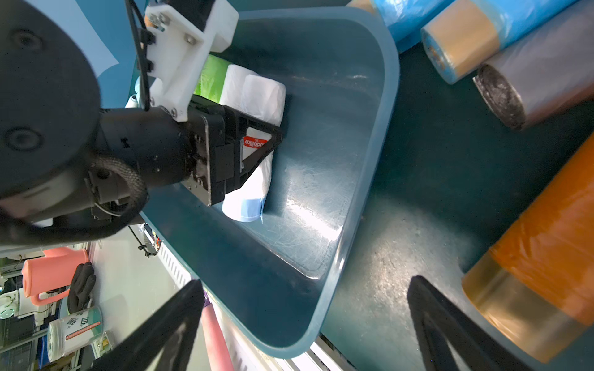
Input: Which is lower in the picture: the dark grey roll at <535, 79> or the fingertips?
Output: the fingertips
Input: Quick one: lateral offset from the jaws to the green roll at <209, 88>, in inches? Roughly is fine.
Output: left: 5
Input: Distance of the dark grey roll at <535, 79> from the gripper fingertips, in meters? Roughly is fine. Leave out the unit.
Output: 0.16
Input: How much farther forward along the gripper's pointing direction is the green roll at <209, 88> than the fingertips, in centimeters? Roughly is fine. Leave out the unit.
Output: 22
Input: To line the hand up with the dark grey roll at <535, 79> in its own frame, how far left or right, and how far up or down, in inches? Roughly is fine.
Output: right: 5; up: 3
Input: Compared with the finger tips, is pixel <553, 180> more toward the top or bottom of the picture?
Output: top
